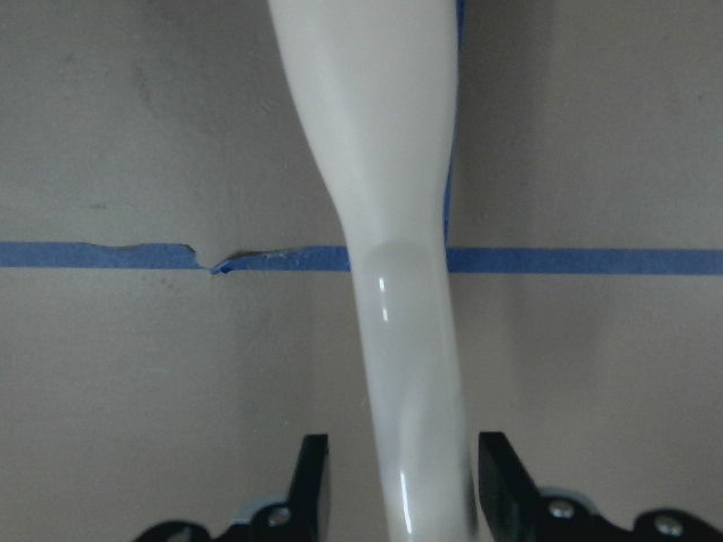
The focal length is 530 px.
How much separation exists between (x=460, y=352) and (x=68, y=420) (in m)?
0.17

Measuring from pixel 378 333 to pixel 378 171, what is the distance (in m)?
0.04

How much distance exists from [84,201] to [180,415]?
9.6cm

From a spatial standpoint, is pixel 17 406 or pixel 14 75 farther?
pixel 17 406

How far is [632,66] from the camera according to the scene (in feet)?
0.51

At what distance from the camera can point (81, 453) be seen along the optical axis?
0.23 m

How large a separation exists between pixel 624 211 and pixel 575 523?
11.0cm

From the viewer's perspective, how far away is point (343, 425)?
0.22 metres

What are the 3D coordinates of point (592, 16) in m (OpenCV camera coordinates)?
(0.066, -0.073, 0.151)

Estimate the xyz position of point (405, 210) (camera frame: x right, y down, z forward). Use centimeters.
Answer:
(1.0, -1.4, 11.9)

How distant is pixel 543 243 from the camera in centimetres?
18.3

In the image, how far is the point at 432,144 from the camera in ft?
0.39

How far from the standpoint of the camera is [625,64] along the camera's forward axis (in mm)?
157

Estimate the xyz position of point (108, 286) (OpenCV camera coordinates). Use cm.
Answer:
(-9.3, 0.6, 19.5)

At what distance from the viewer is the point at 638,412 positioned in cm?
21.5

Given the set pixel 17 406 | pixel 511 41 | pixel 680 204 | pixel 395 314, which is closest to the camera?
pixel 395 314

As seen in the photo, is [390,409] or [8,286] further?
[8,286]

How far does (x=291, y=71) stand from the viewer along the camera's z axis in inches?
4.51

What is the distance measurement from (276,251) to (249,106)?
0.163 ft

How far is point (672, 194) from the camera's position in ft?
0.57

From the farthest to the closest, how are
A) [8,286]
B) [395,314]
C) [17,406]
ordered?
[17,406], [8,286], [395,314]

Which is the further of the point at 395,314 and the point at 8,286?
the point at 8,286

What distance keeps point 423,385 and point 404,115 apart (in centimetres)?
6.1
